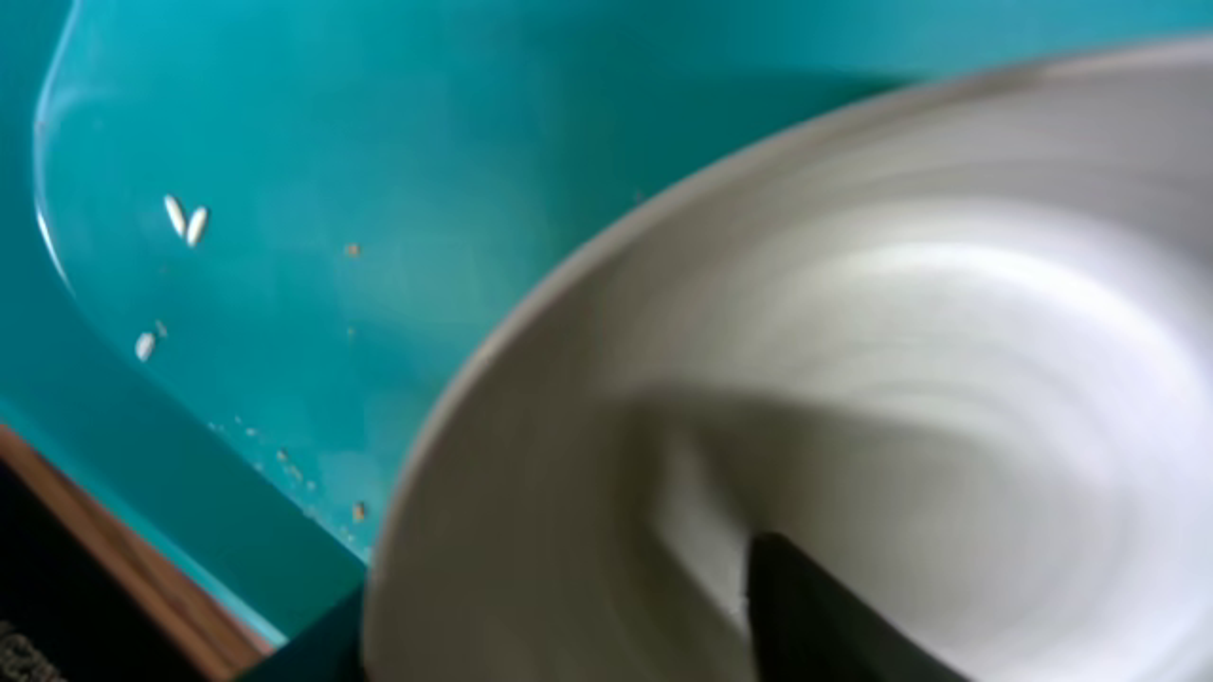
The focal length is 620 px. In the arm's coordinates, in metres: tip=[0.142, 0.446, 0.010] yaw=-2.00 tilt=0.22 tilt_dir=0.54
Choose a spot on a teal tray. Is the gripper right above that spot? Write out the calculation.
Teal tray: at (406, 141)
Where the gripper would land: (600, 562)
Gap right in the image ≈ -0.034 m
Gap up in the image ≈ 0.062 m
Image right, in the arm's axes = (cos(yaw), sin(yaw)) = (cos(-2.00), sin(-2.00)) = (-0.416, -0.909)
Image up, in the arm's axes = (-sin(yaw), cos(yaw)) = (0.909, -0.416)
Move = gap right · image right + gap up · image up = -0.034 · (-0.416, -0.909) + 0.062 · (0.909, -0.416) = (0.071, 0.005) m
Goal = tip + move = (0.142, 0.446) + (0.071, 0.005) = (0.213, 0.451) m
Distance to move = √(0.071² + 0.005²) = 0.071 m
Lined up (within 0.02 m)? 0.071 ≥ 0.02, so no
